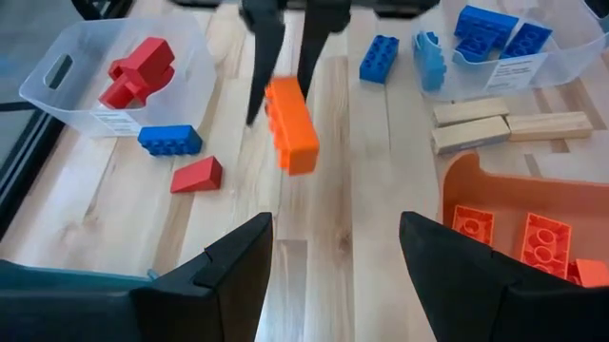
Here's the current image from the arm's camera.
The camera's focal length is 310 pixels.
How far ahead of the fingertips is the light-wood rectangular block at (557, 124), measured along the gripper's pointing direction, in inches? 8.5in
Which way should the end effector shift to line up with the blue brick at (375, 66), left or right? right
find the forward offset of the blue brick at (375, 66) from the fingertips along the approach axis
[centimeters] 31.0cm
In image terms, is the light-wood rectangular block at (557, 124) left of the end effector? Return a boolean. false
